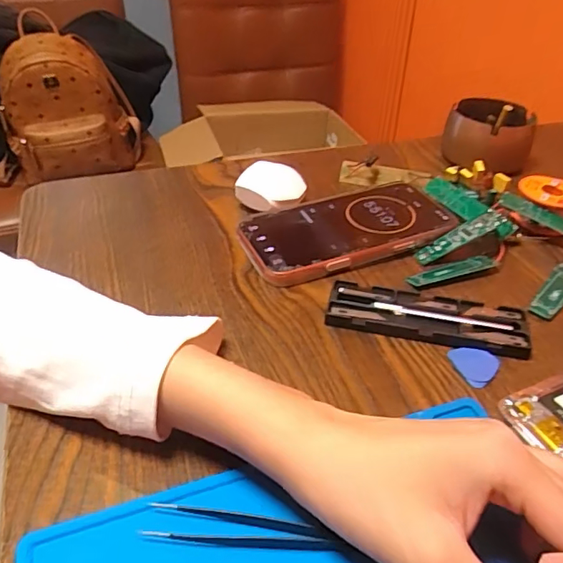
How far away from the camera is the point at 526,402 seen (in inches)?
10.26

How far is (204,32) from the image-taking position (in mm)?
1178

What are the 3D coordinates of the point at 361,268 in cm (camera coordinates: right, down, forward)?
(5.9, -0.9, 38.1)

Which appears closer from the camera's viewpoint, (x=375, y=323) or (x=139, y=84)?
(x=375, y=323)

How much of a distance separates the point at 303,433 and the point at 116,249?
242 millimetres

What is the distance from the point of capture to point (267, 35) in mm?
1218

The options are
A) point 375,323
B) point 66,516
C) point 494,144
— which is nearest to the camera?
point 66,516

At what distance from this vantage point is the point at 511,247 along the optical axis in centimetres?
40.9

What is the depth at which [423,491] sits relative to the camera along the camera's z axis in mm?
187

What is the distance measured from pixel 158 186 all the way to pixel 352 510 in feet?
1.169

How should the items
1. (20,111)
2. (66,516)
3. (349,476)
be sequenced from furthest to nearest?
(20,111) → (66,516) → (349,476)

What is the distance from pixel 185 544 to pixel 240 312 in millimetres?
150

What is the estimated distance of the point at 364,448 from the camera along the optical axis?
0.205 m

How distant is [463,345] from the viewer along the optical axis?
316mm

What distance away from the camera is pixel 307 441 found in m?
0.212

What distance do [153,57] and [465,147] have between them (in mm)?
940

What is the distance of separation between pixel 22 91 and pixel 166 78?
0.343 metres

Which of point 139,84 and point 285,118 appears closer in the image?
point 285,118

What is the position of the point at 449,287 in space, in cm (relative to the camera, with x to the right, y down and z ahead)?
(12.0, 0.5, 36.5)

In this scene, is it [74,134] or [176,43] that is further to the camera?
[176,43]

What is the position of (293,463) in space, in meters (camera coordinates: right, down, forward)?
(0.005, 0.072, 0.207)

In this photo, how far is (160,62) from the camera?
1.244 m
